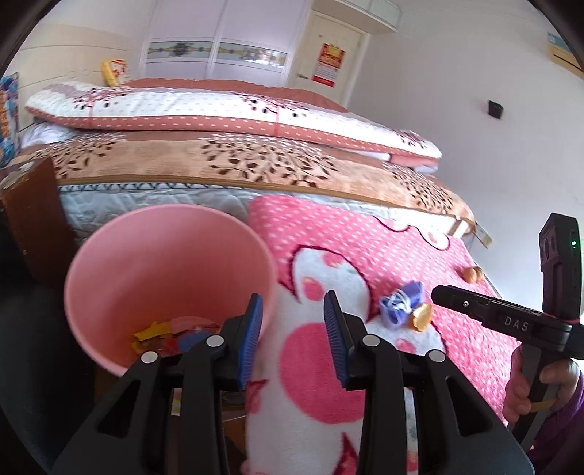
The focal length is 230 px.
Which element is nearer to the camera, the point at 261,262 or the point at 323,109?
the point at 261,262

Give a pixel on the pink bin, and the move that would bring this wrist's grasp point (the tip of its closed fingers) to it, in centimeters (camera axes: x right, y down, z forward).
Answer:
(110, 255), offset (-21.8, -1.7, 7.3)

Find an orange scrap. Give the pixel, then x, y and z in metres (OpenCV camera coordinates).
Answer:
(421, 316), at (0.168, 0.099, 0.246)

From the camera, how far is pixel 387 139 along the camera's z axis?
765 millimetres

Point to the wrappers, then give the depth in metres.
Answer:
[161,334], 0.299 metres

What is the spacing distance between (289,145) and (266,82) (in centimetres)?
215.5

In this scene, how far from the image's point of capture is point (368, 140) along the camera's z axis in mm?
745

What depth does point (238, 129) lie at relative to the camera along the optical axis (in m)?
0.606

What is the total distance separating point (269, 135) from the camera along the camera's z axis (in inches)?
25.55

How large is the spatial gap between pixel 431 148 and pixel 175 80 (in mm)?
1674

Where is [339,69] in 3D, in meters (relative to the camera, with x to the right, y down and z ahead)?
(0.709, -2.594, 2.635)

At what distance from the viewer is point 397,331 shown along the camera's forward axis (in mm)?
234

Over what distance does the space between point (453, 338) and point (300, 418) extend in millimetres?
248

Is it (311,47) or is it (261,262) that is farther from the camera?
(311,47)

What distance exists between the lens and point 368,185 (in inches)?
23.63

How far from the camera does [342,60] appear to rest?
8.324 feet

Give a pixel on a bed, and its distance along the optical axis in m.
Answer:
(255,160), 0.502 m

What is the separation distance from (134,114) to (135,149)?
0.169 m

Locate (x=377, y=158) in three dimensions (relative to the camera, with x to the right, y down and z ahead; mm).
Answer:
(345, -331, 822)

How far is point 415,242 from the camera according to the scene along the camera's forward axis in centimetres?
41.1

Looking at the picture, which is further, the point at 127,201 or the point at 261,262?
the point at 127,201
